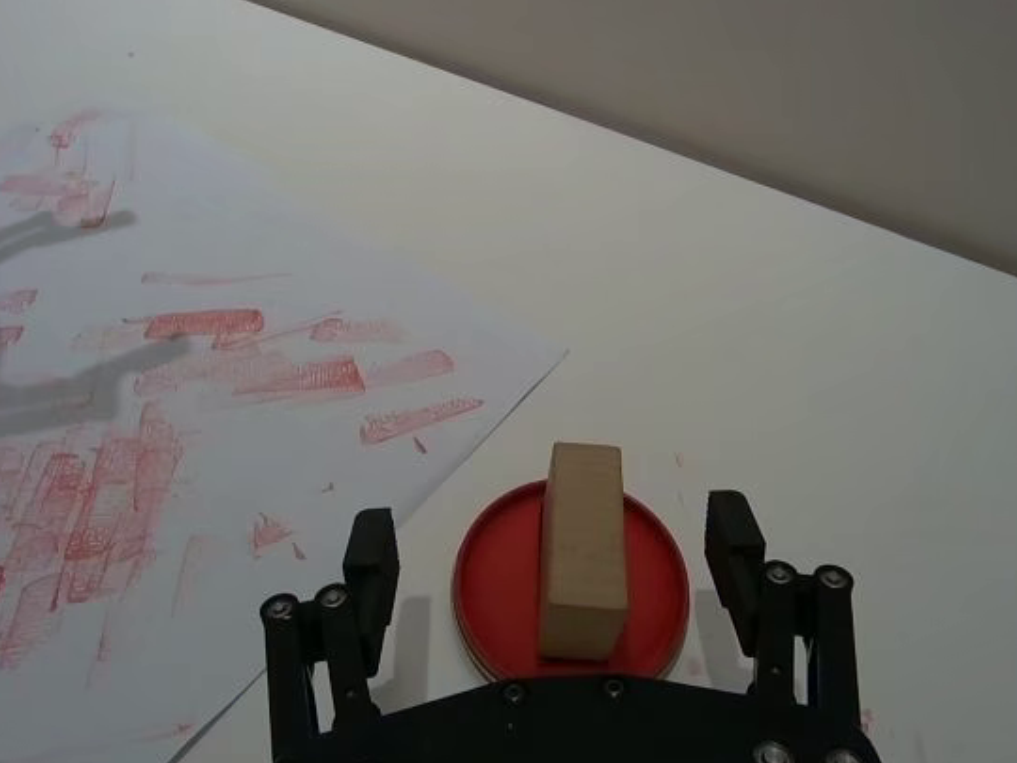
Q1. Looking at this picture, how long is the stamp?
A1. about 5.5 cm

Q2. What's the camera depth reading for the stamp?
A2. about 18.1 cm

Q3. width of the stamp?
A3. about 2.0 cm

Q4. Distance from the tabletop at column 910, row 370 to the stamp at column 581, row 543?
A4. about 17.1 cm

